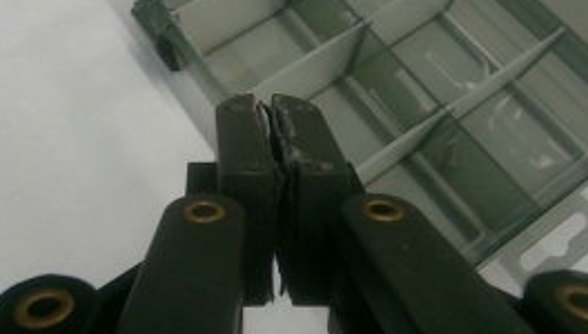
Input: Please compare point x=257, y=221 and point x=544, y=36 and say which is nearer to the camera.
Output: point x=257, y=221
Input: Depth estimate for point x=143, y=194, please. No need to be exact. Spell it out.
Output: twenty-one centimetres
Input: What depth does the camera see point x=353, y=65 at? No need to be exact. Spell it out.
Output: twenty-three centimetres
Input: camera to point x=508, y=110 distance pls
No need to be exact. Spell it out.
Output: twenty-four centimetres
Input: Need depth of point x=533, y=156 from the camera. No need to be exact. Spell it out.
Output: twenty-three centimetres
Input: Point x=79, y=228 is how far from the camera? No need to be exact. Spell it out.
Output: twenty centimetres
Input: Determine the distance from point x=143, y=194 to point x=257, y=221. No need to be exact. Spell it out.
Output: fourteen centimetres
